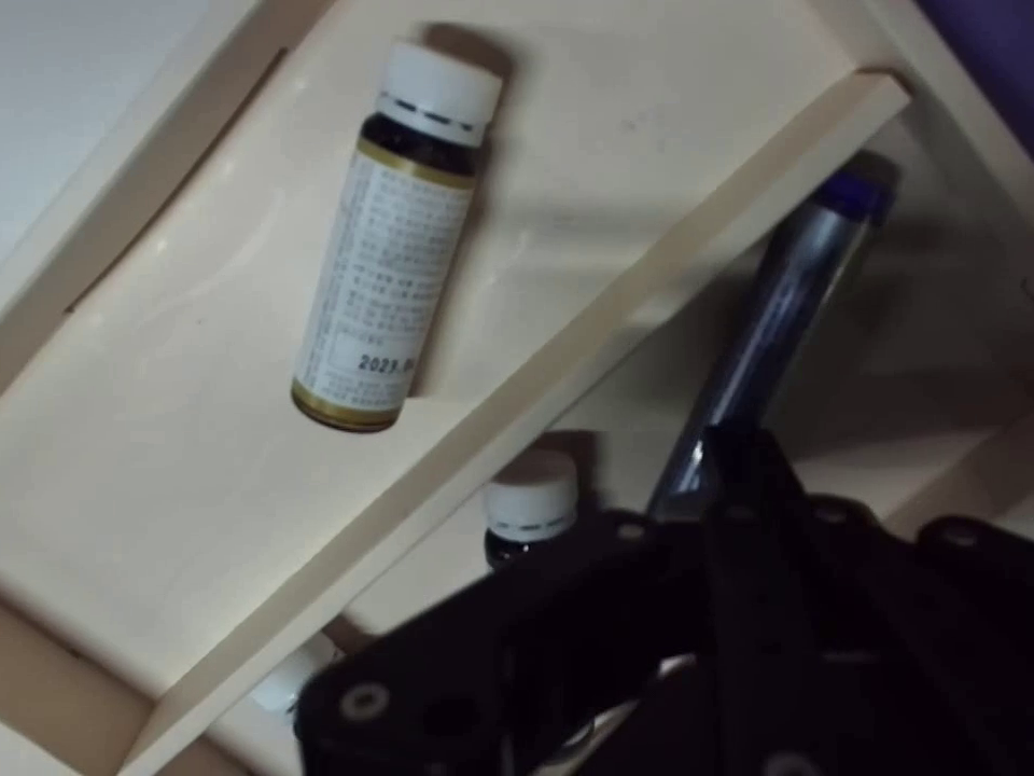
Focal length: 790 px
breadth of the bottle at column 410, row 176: 2 cm
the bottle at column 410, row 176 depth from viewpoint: 15 cm
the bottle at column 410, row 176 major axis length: 8 cm
